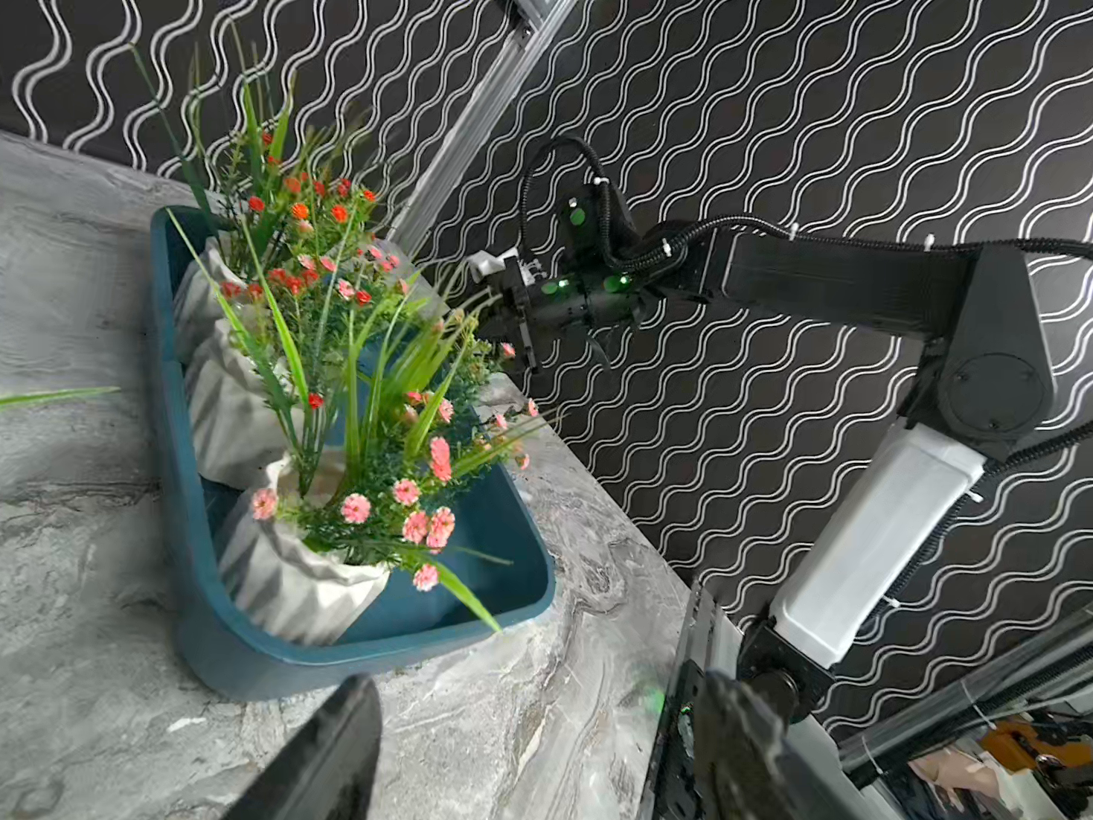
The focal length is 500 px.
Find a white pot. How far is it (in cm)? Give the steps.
Location: (300, 593)
Endpoints: (236, 504), (348, 626)
Size in the image = √((348 - 236)² + (626 - 504)²) = 166 px
True size ≈ 8.2 cm
Distance = focal length × true size / size in the image = 500 × 8.2 / 166 = 24.7 cm
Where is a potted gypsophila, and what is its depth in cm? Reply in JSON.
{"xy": [335, 361], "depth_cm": 26.7}
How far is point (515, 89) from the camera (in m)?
0.802
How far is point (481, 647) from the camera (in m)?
0.391
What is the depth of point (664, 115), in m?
0.702
